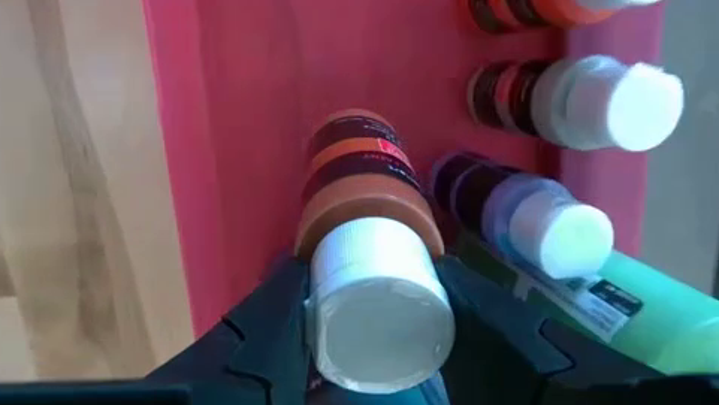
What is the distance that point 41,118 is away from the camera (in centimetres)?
20.7

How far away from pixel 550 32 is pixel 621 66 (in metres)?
0.092

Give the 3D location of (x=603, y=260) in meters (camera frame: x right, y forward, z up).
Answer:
(0.082, 0.168, -0.020)

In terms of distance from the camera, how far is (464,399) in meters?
0.093

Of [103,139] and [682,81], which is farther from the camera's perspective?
[682,81]

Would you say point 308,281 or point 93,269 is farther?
point 93,269

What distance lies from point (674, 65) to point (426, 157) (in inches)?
5.88

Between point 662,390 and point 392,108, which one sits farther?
point 392,108

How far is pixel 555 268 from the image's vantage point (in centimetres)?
16.5

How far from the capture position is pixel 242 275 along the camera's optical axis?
24.6 cm

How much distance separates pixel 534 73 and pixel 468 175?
4.9cm

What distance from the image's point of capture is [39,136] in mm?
209

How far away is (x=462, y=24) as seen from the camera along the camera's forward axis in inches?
9.34

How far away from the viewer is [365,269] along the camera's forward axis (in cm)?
8.4

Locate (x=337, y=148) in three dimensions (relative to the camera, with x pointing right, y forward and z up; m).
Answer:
(-0.006, 0.135, 0.015)

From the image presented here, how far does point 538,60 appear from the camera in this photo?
20.1 centimetres

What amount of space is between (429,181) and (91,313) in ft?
0.594

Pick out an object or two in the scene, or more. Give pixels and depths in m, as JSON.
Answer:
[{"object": "brown white-capped bottle", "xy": [363, 257], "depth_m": 0.088}, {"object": "purple-labelled bottle", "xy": [532, 218], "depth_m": 0.170}, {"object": "green bottle", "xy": [680, 331], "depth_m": 0.142}]
